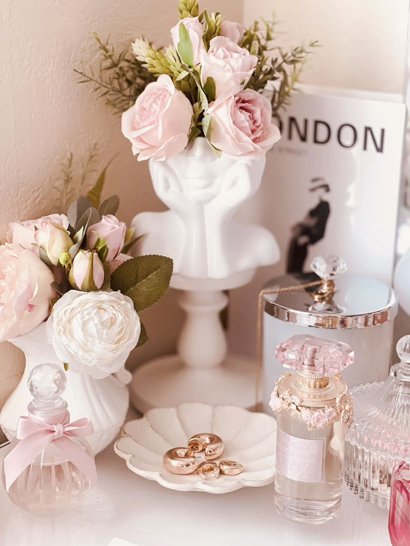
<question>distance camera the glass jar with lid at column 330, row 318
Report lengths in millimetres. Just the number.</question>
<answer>844</answer>
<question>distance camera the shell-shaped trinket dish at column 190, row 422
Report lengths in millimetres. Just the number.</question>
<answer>881</answer>
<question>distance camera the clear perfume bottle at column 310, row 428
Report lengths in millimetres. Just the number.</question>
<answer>763</answer>
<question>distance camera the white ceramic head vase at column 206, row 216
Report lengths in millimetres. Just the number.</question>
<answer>874</answer>
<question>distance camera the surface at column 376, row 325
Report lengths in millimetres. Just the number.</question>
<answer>855</answer>
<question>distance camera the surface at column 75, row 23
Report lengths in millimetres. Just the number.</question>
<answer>860</answer>
